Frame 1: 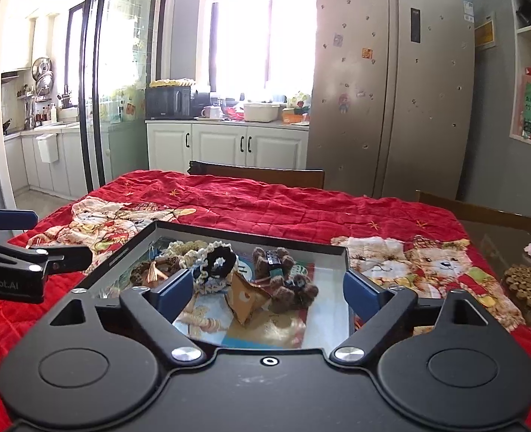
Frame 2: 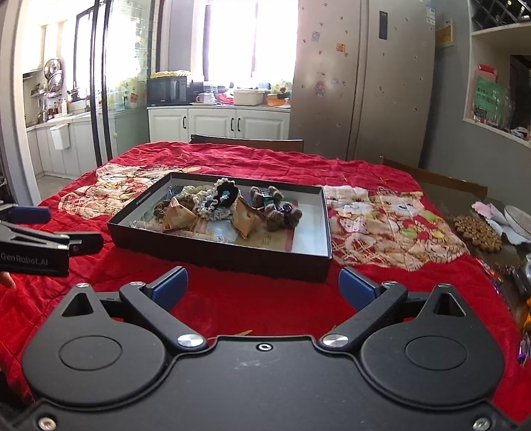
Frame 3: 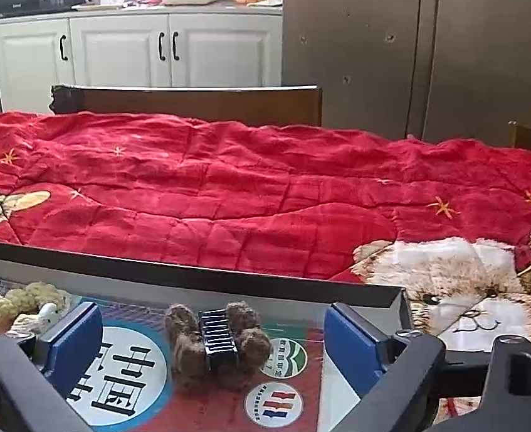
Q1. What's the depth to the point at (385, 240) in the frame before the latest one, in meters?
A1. 0.38 m.

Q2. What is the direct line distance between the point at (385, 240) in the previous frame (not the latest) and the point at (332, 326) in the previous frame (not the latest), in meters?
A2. About 0.21 m apart.

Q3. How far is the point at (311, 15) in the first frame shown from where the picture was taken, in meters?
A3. The depth is 1.80 m.

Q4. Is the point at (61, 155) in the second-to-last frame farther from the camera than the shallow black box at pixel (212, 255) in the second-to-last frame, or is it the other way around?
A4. The point at (61, 155) in the second-to-last frame, I'd say.

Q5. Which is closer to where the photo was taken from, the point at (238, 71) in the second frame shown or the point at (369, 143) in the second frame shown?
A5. Pretty sure it's the point at (369, 143) in the second frame shown.

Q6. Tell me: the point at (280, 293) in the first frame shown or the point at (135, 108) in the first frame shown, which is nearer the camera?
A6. The point at (280, 293) in the first frame shown, by the look of it.

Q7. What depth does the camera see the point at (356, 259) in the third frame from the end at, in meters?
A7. The depth is 0.43 m.

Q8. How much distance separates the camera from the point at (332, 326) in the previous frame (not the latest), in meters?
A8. I'd say 0.24 m.

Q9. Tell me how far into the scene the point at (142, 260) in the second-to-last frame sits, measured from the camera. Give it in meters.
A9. I'd estimate 0.31 m.

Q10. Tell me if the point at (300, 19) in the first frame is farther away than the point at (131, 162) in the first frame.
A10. no

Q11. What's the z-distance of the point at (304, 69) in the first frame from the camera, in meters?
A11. Its depth is about 2.01 m.

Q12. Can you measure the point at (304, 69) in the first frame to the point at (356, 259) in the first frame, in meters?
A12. Just about 2.02 m.

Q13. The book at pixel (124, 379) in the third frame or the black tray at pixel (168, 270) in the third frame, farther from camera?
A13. The black tray.

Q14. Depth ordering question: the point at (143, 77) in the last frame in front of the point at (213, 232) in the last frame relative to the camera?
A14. no

